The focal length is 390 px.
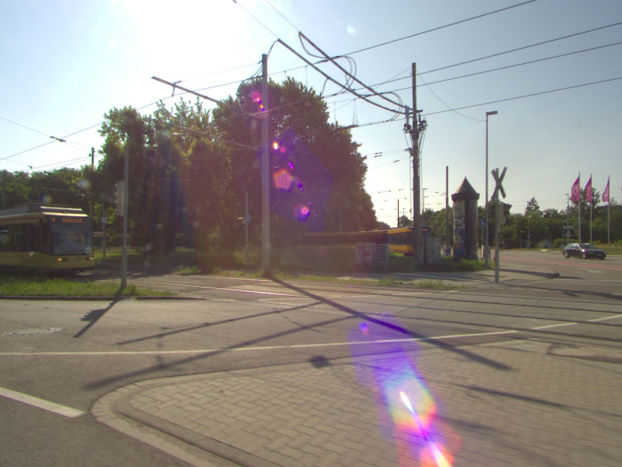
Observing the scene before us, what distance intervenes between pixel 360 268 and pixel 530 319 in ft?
42.2

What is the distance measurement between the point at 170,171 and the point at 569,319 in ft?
116

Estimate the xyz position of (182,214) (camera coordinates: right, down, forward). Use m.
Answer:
(-12.88, -1.83, 40.23)

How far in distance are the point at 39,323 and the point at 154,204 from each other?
31.4m

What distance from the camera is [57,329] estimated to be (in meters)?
7.33

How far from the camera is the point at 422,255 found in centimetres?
2250

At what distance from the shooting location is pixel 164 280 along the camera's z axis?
56.1 ft

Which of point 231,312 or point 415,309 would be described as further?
point 415,309

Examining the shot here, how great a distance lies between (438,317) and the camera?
8506 mm

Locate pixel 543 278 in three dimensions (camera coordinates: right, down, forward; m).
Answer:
(10.77, 2.02, 17.77)

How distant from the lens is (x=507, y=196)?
1540 centimetres

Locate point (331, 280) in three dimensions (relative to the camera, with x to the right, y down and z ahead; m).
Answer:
(0.86, 1.90, 16.41)

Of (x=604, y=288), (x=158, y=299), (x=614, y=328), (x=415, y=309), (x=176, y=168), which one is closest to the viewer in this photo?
(x=614, y=328)

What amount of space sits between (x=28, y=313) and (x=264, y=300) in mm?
5527

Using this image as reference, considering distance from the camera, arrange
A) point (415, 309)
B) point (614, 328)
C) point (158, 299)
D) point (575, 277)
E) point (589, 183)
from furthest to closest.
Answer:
point (589, 183) → point (575, 277) → point (158, 299) → point (415, 309) → point (614, 328)

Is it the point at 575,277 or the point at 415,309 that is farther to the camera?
the point at 575,277

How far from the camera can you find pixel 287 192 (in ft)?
138

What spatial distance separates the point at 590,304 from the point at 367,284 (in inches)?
285

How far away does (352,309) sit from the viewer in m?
9.53

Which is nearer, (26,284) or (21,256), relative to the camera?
(26,284)

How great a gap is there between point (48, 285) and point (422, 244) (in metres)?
16.5

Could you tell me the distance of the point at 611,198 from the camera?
63080 millimetres

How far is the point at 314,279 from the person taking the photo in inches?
670
